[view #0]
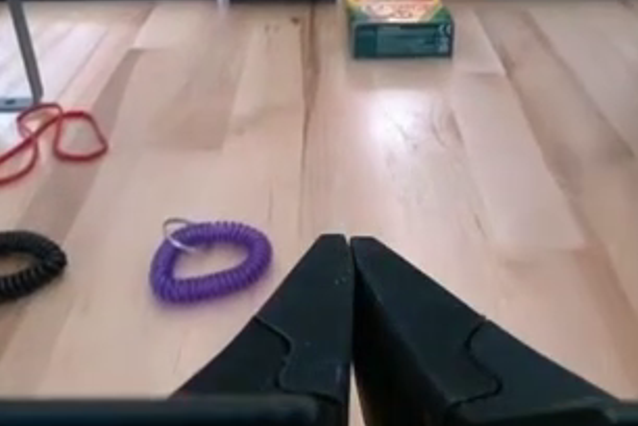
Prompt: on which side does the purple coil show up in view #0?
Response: left

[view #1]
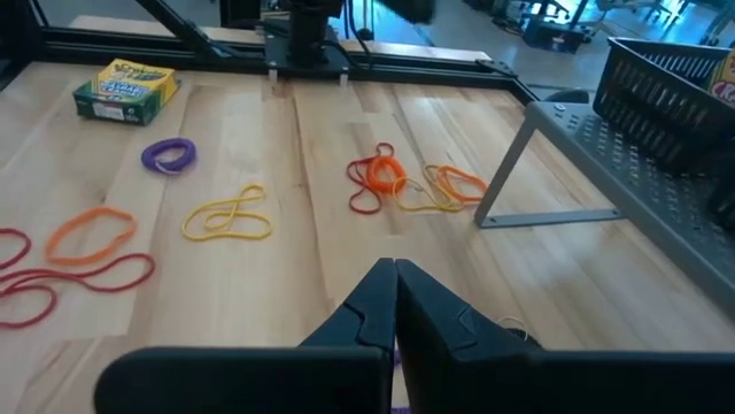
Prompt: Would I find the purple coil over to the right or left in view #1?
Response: left

